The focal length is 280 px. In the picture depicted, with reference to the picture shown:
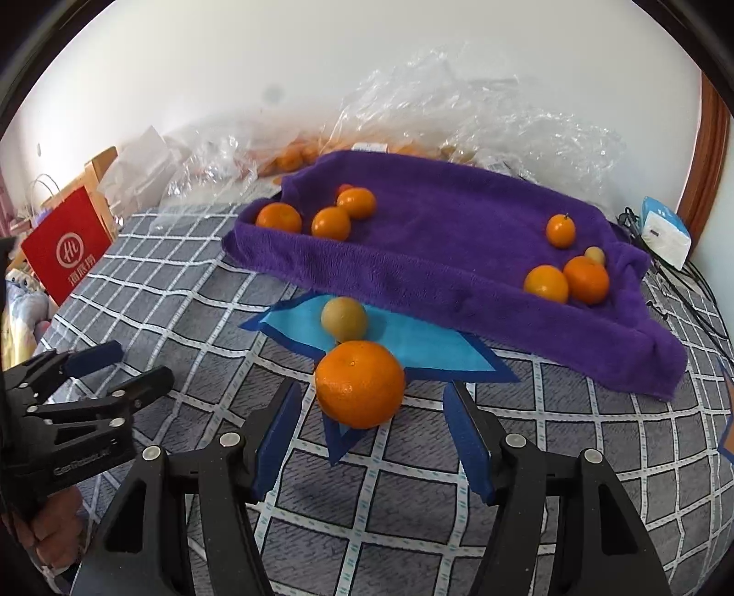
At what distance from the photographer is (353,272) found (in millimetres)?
176

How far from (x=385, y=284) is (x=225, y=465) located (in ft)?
0.44

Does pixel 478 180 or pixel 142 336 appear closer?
pixel 142 336

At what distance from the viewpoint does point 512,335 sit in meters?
0.15

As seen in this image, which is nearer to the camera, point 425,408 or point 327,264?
point 425,408

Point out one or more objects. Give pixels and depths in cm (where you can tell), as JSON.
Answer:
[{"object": "small yellow-green fruit", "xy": [344, 318], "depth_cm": 15.6}, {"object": "purple towel", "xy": [436, 237], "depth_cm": 23.2}, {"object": "white-and-blue box", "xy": [665, 231]}]

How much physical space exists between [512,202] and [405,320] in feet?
0.68

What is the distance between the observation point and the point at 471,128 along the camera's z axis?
0.32 m

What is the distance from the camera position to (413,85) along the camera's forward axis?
0.998 feet

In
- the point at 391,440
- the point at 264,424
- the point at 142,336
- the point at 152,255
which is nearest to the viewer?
the point at 264,424

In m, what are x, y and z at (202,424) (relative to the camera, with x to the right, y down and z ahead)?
(-0.093, 0.062, 0.126)

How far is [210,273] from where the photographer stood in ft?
0.69

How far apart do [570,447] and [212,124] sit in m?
0.74

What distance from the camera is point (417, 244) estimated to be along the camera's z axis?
0.23m

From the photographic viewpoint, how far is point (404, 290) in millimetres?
169

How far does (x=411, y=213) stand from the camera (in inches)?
10.29

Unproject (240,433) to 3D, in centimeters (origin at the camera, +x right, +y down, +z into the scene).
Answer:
(-4.0, 3.7, 7.3)

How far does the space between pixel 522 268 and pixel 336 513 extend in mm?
212
